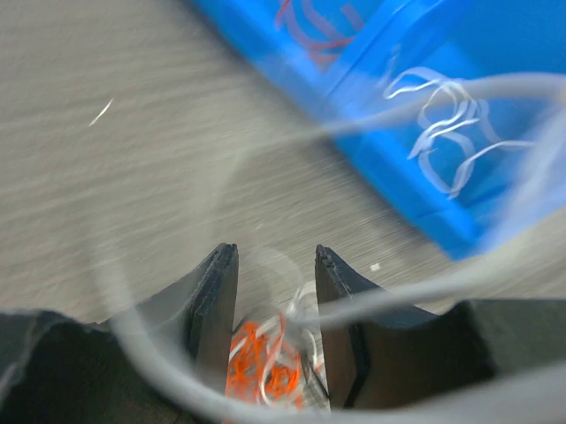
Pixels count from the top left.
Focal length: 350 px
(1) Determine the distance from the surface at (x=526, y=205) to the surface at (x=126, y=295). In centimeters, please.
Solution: 26.4 cm or so.
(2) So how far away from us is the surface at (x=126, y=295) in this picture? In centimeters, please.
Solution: It's about 22.3 cm away.
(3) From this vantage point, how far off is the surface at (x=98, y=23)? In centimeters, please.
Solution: Its depth is about 28.3 cm.
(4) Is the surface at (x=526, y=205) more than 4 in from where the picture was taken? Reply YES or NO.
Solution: YES
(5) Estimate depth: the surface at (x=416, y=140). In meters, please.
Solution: Looks like 0.315 m.
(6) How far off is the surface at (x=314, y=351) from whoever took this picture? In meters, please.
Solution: Maybe 0.238 m.
